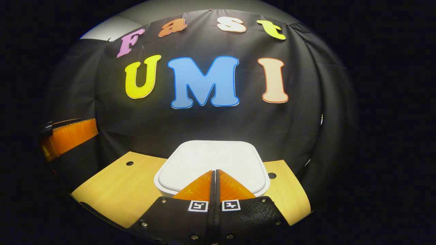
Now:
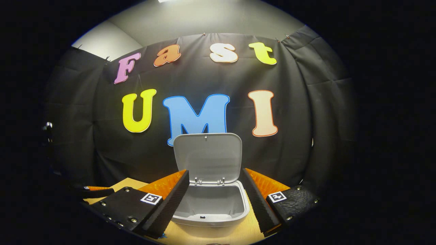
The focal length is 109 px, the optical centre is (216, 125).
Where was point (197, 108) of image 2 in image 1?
[204, 68]
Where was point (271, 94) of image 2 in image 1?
[282, 64]
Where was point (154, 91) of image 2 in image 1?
[158, 56]
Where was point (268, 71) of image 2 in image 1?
[277, 44]
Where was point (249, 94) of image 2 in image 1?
[259, 60]
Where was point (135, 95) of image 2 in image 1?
[138, 63]
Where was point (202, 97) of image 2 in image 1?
[210, 58]
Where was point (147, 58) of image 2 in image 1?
[151, 31]
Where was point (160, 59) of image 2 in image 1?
[165, 30]
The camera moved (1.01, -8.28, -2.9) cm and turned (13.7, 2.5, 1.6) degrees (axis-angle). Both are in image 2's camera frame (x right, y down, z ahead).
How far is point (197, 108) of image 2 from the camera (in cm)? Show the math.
Same point in image 1: (204, 68)
Lens distortion: too large to triangulate
Depth ≈ 53.4 cm
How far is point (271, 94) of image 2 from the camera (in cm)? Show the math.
Same point in image 1: (282, 64)
Lens distortion: too large to triangulate
Depth ≈ 56.6 cm
